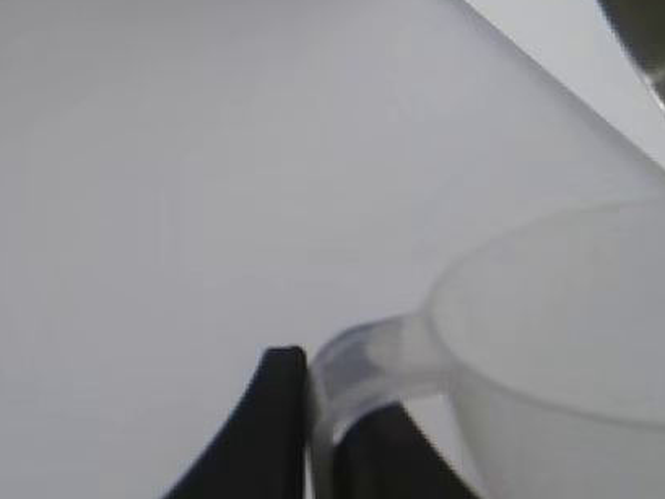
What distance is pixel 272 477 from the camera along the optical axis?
86 mm

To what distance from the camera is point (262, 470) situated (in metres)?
0.087

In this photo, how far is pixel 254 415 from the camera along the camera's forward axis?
99mm

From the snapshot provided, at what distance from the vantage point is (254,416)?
98mm

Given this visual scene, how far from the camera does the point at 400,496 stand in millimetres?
83

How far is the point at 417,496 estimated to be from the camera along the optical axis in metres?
0.083

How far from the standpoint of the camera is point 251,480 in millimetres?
85

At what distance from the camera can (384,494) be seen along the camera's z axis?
0.083 meters
